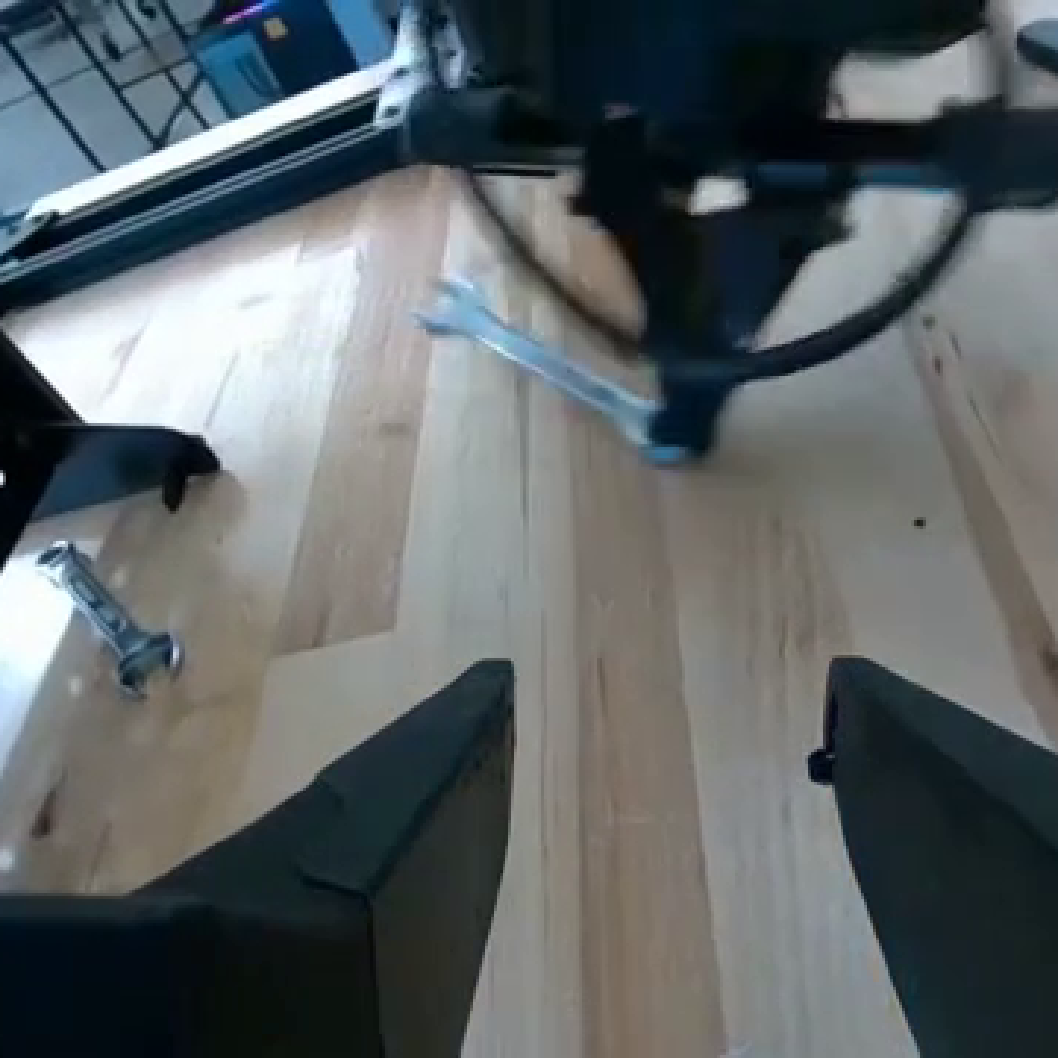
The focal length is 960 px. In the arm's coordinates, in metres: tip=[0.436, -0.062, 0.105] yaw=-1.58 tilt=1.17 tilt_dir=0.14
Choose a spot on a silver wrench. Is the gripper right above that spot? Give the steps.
Silver wrench: pixel (530, 360)
Spot straight below the gripper: (844, 1017)
Gap right in the picture ≈ -0.071 m
Gap up in the picture ≈ 0.234 m
Picture right, in the arm's axes = (cos(yaw), sin(yaw)) = (cos(-1.58), sin(-1.58)) = (-0.009, -1.000)
Picture up, in the arm's axes = (-sin(yaw), cos(yaw)) = (1.000, -0.009)
Move = gap right · picture right + gap up · picture up = -0.071 · (-0.009, -1.000) + 0.234 · (1.000, -0.009) = (0.235, 0.069) m
New position = tip + move = (0.436, -0.062) + (0.235, 0.069) = (0.671, 0.007) m
Length of the move = √(0.235² + 0.069²) = 0.245 m
Lined up (within 0.02 m)? 0.245 ≥ 0.02, so no
